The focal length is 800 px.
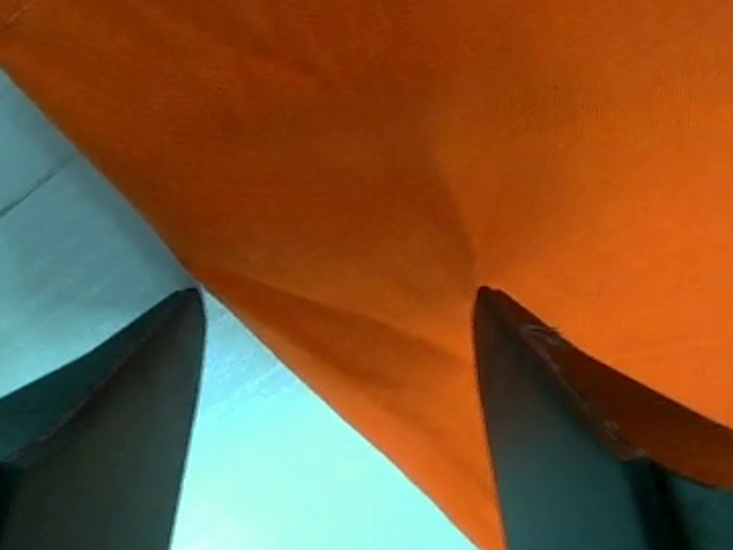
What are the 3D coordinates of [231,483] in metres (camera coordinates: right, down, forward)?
(-0.029, 0.044, 0.173)

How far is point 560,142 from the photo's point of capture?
145 mm

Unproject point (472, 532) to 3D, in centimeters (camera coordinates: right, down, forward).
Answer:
(2.5, 6.1, 19.5)

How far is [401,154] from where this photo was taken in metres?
0.139

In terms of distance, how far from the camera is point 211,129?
0.129 metres

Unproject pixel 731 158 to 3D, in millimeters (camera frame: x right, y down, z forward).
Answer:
(71, -23, 156)

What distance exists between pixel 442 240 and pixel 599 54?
4.3 centimetres

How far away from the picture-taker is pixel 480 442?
0.181 metres

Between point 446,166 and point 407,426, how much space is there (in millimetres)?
60

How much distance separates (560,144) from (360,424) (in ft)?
0.231

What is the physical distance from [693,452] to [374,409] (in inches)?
3.88

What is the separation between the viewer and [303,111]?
13.1 centimetres

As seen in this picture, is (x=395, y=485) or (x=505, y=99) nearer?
(x=505, y=99)

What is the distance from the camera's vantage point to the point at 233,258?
0.143 metres

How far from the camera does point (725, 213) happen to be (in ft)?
0.534

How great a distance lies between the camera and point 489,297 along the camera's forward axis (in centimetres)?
13.8

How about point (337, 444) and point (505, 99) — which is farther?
point (337, 444)

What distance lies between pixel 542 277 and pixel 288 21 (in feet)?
0.238

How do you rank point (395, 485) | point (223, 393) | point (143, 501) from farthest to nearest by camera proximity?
point (395, 485) > point (223, 393) > point (143, 501)

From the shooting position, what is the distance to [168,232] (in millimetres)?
138

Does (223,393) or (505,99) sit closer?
(505,99)

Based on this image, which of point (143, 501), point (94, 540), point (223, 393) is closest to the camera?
point (94, 540)
